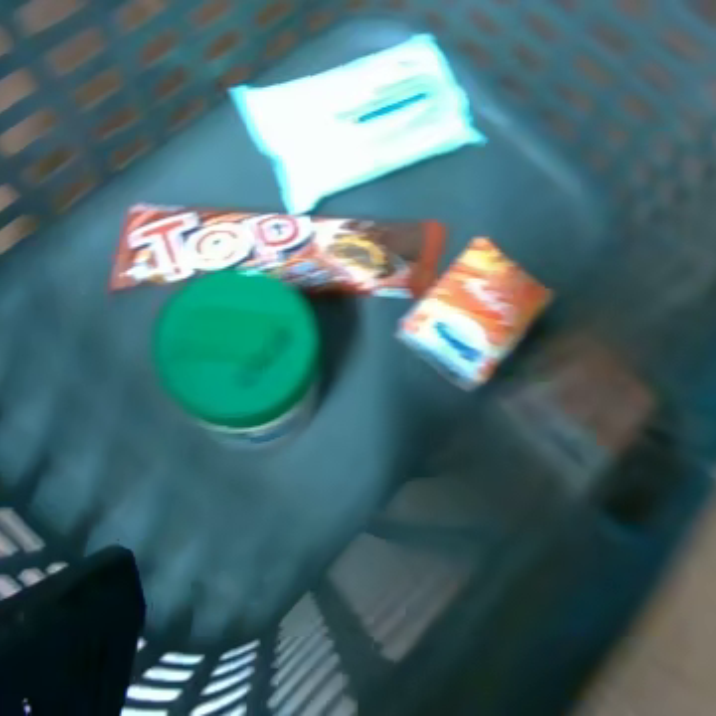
From the camera's view, the small orange packet at (478,309) is not on which side of the white wipes packet at (358,116): right or left? Answer in JSON. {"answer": "left"}
Two claims: the white wipes packet at (358,116) is to the left of the green round lid at (237,353), or the white wipes packet at (358,116) is to the right of the green round lid at (237,353), from the camera's view. Which direction appears in the true claim: right or left? Answer in JSON. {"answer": "right"}
In a Cartesian frame with y pointing up over the image, would subtracting the y of the white wipes packet at (358,116) from the y of the small orange packet at (478,309) give a positive or negative number? Answer in JSON. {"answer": "negative"}
Treated as a south-up map, would the white wipes packet at (358,116) lie to the north of the green round lid at (237,353)? Answer in JSON. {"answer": "no"}
Sweeping across the picture rightward, which of the small orange packet at (478,309) or the green round lid at (237,353) gets touched last? Answer in JSON. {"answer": "the small orange packet"}
